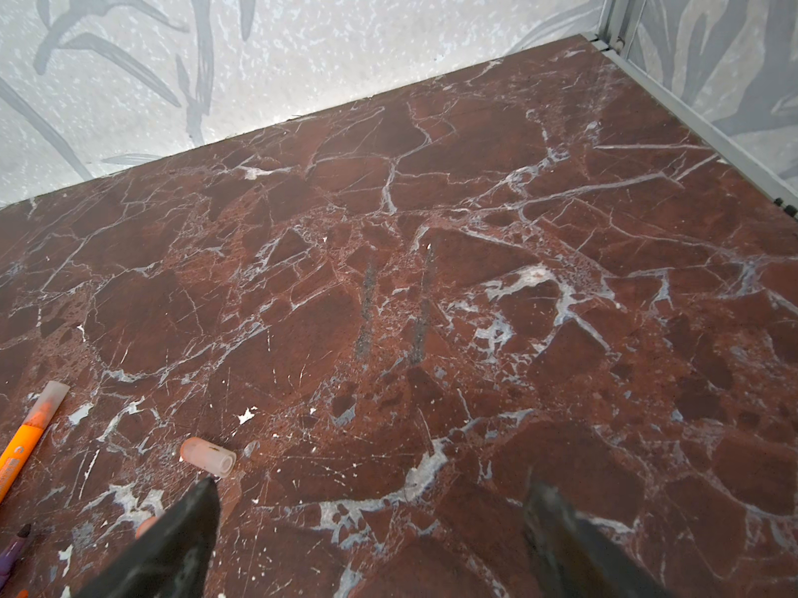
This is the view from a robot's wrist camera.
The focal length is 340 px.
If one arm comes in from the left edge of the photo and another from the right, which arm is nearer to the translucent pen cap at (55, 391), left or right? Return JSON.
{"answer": "left"}
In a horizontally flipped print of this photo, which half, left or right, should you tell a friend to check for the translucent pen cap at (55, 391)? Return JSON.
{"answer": "right"}
